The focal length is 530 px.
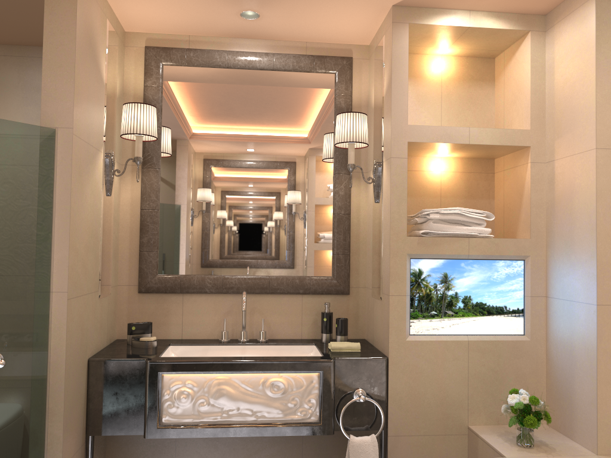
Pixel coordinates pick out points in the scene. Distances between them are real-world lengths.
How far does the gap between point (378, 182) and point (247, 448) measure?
151 cm

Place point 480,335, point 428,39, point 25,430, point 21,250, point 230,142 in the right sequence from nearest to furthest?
point 480,335
point 428,39
point 230,142
point 25,430
point 21,250

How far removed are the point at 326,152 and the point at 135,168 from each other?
103 cm

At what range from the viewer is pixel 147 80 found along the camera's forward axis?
281 cm

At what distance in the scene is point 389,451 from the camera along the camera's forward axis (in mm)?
2413

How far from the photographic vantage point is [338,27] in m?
2.75

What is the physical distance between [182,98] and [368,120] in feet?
3.36

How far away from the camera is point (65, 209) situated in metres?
2.04

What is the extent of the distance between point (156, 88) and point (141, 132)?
42 centimetres

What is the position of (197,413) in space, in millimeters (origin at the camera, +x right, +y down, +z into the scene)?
(-472, 806, 2308)

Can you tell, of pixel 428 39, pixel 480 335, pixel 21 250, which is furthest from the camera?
pixel 21 250

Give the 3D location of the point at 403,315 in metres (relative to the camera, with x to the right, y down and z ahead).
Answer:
(0.45, 0.40, 2.44)

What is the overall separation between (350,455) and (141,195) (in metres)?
1.65

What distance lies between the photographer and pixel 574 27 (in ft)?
7.65

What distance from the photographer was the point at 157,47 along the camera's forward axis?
283 centimetres

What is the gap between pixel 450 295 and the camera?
8.16ft

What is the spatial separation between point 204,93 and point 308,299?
125cm

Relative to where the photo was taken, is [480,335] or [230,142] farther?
[230,142]

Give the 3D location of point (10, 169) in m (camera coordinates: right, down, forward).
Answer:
(-2.54, -0.52, 4.55)

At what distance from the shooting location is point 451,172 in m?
2.88

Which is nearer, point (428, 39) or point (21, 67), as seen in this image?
point (428, 39)

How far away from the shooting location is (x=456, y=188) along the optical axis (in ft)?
9.44

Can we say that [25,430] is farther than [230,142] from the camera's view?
Yes
